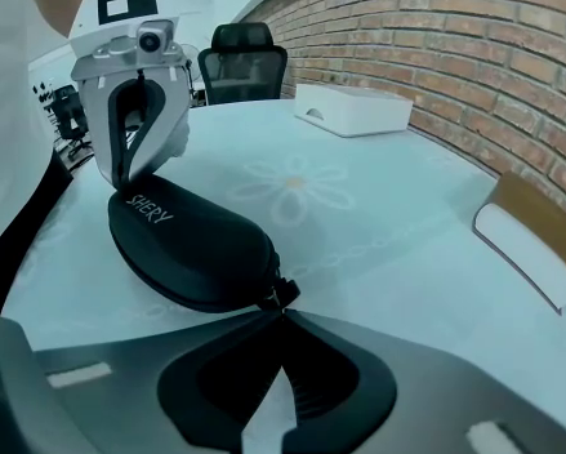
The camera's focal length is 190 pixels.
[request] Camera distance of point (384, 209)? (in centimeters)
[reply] Roughly 20.7cm
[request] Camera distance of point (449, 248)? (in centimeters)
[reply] Roughly 16.5cm
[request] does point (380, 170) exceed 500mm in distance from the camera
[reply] No
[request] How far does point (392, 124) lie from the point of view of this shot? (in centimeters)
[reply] Roughly 40.5cm
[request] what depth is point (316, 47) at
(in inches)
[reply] Roughly 29.4in
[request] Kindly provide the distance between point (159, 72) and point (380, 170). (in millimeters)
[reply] Roughly 302mm
